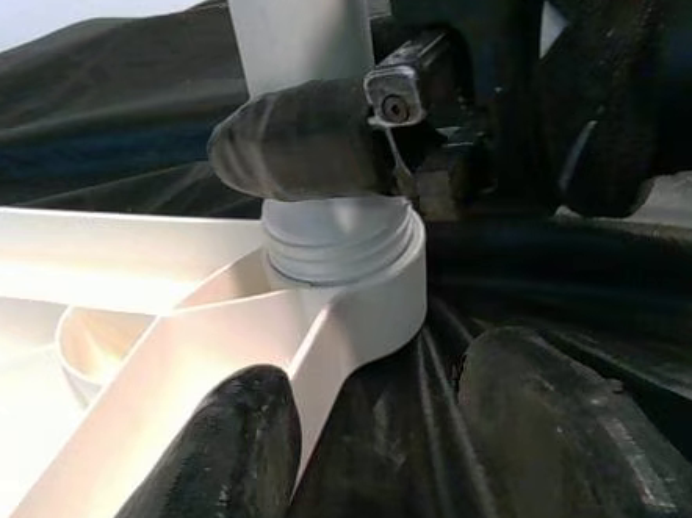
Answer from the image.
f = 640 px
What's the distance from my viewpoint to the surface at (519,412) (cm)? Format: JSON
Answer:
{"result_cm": 8.2}
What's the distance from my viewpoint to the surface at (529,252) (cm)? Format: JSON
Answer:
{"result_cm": 22.3}
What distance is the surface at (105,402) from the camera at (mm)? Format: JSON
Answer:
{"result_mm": 147}
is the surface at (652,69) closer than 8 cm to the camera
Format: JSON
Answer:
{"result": false}
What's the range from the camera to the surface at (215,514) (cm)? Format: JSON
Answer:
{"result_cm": 6.0}
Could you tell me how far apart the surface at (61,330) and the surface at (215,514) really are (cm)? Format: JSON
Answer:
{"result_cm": 16.0}
